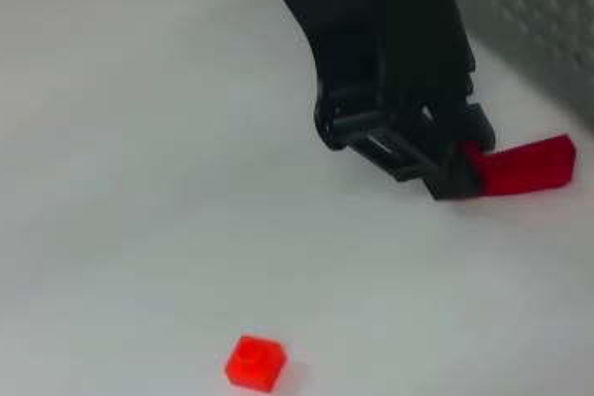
### Is the small red block seen at (258, 358) more than 0.7 cm in width? (yes/no)
Yes

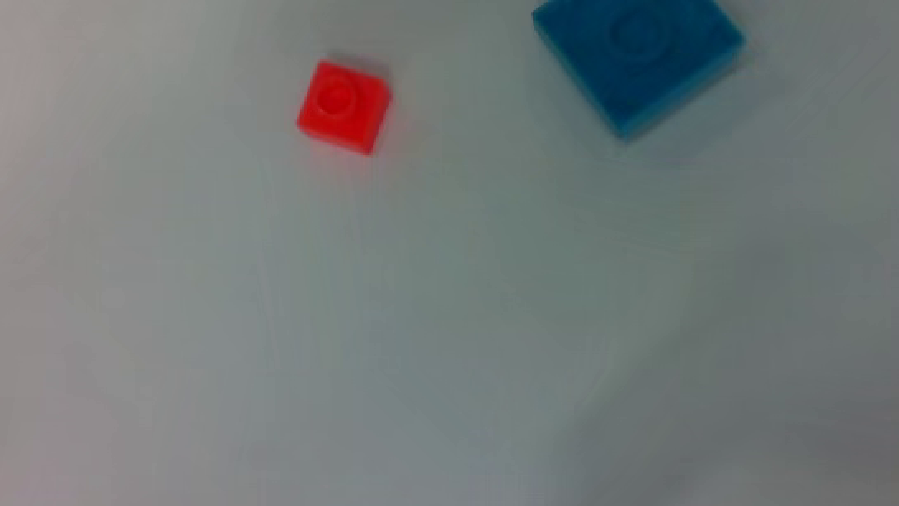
### Is the red block seen at (345, 104) more than 3 cm in width? (yes/no)
No

